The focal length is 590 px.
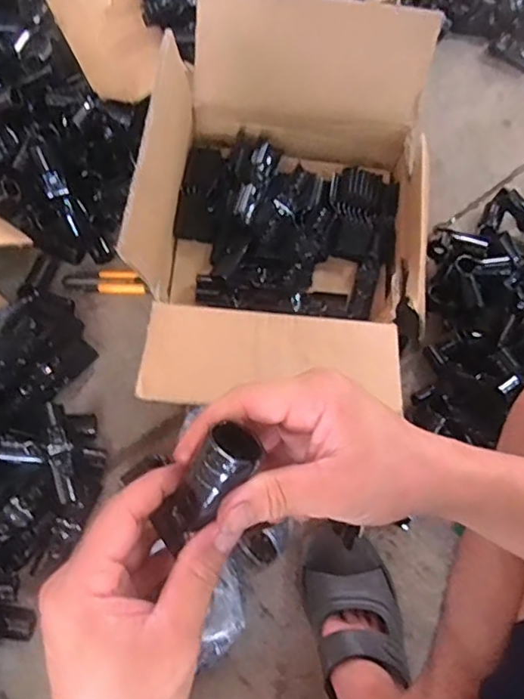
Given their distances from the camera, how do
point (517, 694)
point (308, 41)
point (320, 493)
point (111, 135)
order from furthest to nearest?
point (111, 135)
point (308, 41)
point (517, 694)
point (320, 493)

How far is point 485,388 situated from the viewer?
0.729 metres

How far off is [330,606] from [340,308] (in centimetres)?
38.2

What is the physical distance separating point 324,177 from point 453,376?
0.336m

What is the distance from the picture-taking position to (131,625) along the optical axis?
272 millimetres

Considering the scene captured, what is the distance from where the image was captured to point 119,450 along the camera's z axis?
780 millimetres

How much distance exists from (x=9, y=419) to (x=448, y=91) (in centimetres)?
88.2

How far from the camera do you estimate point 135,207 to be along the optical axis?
62.6 centimetres

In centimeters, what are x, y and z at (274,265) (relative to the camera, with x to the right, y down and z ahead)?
(1.7, -11.5, 80.8)

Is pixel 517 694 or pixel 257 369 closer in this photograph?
pixel 517 694

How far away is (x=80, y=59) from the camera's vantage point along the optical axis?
0.931m

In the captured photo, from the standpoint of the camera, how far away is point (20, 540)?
27.73 inches

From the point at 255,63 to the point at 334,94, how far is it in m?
0.112

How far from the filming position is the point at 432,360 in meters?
0.821

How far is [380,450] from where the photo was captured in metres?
0.304

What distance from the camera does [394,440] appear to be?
1.007ft

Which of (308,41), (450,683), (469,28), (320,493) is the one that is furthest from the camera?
(469,28)

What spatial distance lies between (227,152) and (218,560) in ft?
2.255

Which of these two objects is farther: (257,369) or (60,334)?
(60,334)

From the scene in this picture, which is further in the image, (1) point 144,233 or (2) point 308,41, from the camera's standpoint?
(2) point 308,41

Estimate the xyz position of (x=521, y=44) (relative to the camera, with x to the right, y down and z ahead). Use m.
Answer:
(0.472, -0.554, 1.084)

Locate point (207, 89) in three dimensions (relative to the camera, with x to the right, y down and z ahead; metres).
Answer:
(-0.074, -0.352, 0.802)

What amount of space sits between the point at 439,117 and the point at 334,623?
31.14 inches
